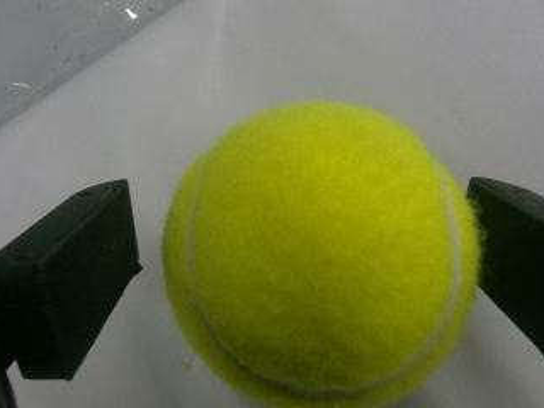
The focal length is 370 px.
depth of the surface at (45, 84)
Answer: 14.4 cm
Locate a ball with one point. Don't guess: give "can't see it" if it isn't shown.
Answer: (323, 281)
